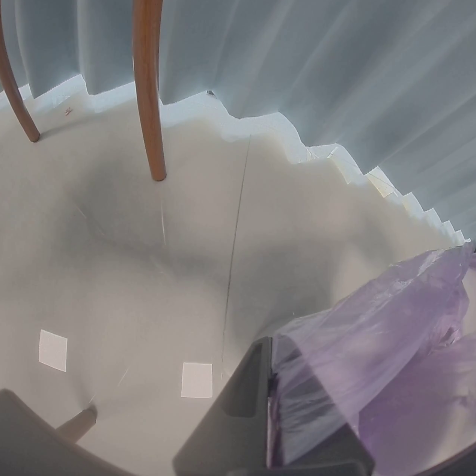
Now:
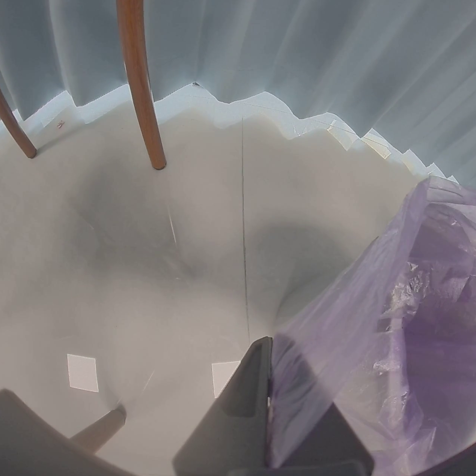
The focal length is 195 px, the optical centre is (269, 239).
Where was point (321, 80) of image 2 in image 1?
[335, 113]
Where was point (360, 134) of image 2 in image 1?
[364, 171]
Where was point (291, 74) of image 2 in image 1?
[307, 101]
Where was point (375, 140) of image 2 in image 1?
[378, 178]
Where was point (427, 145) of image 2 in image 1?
[429, 191]
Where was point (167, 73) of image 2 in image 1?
[183, 79]
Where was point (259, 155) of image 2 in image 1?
[260, 179]
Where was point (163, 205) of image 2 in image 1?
[157, 219]
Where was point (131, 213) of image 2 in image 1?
[124, 222]
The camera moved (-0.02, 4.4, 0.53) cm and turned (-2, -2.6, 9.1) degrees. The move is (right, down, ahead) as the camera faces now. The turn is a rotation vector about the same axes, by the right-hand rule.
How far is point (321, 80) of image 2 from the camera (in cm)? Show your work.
In image 1: (335, 113)
Lens distortion: too large to triangulate
Depth ≈ 37.3 cm
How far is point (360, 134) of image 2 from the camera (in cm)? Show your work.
In image 1: (364, 171)
Lens distortion: too large to triangulate
Depth ≈ 53.6 cm
